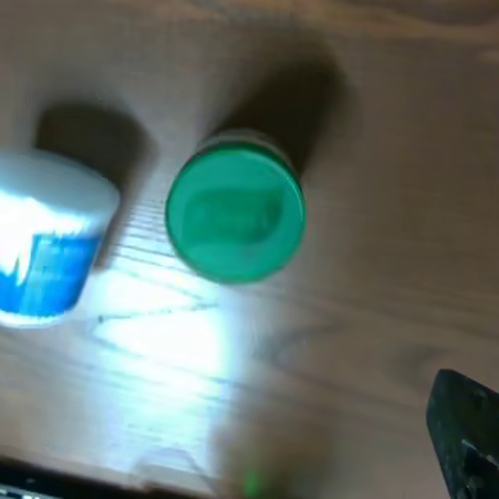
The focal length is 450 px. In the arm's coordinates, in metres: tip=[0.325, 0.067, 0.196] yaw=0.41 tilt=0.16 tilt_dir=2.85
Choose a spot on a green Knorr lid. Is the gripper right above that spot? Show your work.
Green Knorr lid: at (234, 203)
Going straight down, the gripper lands at: (226, 237)
Error right in the picture ≈ 0.004 m
Error up in the picture ≈ 0.017 m
Picture right, in the arm's axes = (cos(yaw), sin(yaw)) = (cos(0.41), sin(0.41)) = (0.917, 0.399)
Picture up, in the arm's axes = (-sin(yaw), cos(yaw)) = (-0.399, 0.917)
Move = error right × picture right + error up × picture up = 0.004 × (0.917, 0.399) + 0.017 × (-0.399, 0.917) = (-0.003, 0.017) m
Goal = tip + move = (0.325, 0.067) + (-0.003, 0.017) = (0.322, 0.084) m
Distance to move = √((-0.003)² + 0.017²) = 0.017 m
Lined up (within 0.02 m)? 0.017 < 0.02, so yes
